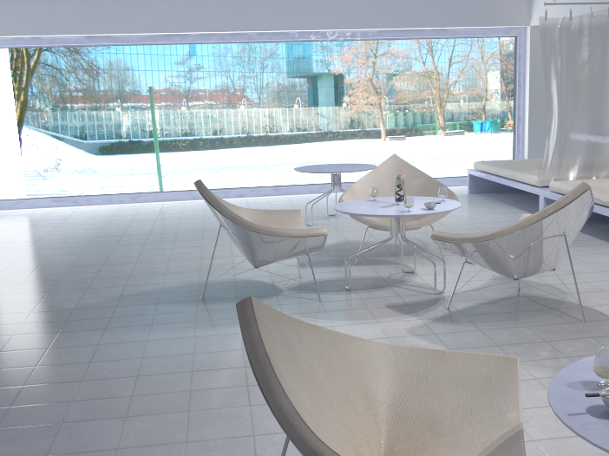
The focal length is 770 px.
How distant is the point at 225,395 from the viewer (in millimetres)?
3294

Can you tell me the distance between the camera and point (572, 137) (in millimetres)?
7118

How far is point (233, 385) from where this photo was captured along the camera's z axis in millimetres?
3409

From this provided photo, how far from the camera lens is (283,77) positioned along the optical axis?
11.2m

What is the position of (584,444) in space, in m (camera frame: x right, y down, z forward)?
(1.00, 0.77, 2.67)

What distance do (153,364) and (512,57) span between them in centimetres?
930

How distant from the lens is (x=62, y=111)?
10972mm

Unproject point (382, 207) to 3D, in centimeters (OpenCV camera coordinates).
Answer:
(49, -13, 488)

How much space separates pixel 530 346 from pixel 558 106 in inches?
153

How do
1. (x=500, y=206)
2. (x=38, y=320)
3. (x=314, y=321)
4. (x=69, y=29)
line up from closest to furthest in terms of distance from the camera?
(x=314, y=321) < (x=38, y=320) < (x=500, y=206) < (x=69, y=29)

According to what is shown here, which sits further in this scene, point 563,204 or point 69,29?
point 69,29

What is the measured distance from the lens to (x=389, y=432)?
2.17 m

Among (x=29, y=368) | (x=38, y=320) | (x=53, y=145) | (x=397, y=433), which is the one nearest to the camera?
(x=397, y=433)

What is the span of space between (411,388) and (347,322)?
6.69 feet

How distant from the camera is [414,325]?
4.16 meters

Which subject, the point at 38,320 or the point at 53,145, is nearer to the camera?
the point at 38,320

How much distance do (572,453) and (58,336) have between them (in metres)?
2.81

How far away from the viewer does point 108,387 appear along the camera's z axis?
3453 mm

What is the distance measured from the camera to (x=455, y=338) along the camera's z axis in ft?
12.8

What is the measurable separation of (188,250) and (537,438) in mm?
4251

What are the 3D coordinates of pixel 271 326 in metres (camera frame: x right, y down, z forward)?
(-0.08, 0.25, 1.96)

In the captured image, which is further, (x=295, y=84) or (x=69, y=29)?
(x=295, y=84)

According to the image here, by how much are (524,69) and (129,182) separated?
5681mm
